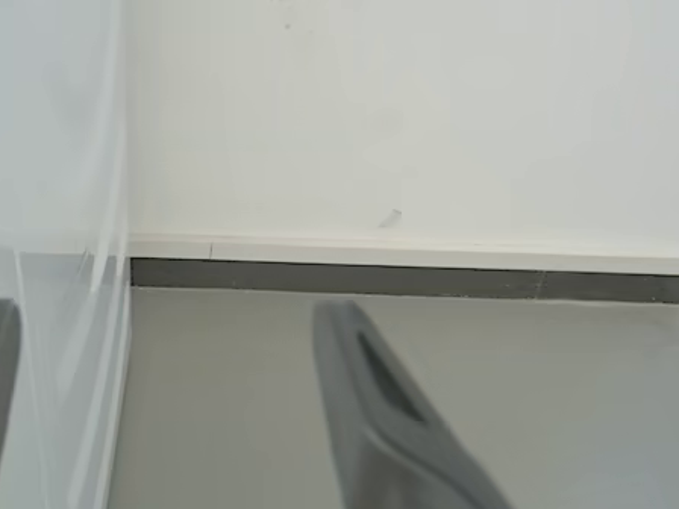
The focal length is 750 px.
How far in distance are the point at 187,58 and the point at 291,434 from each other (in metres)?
0.424

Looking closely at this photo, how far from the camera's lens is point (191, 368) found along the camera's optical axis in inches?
32.64

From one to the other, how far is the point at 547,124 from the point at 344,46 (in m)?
0.247

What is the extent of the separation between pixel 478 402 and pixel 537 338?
0.149 metres

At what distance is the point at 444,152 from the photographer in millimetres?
912

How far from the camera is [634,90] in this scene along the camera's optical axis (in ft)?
2.975

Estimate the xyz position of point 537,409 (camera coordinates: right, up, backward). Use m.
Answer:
(0.202, -0.165, -0.850)

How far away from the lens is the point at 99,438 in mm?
572

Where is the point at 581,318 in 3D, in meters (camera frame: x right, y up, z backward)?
(0.287, -0.080, -1.002)

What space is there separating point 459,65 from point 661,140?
0.251 m

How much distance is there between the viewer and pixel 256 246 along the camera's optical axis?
0.936 metres

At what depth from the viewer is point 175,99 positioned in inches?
33.14

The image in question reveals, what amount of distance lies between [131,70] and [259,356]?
0.358 metres

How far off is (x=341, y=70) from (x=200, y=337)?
34.4 cm

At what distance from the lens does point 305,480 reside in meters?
0.715

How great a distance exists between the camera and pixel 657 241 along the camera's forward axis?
100.7 cm

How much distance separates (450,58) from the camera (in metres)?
0.860

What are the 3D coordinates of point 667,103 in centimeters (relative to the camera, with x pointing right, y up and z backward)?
(34.8, 16.4, -92.0)
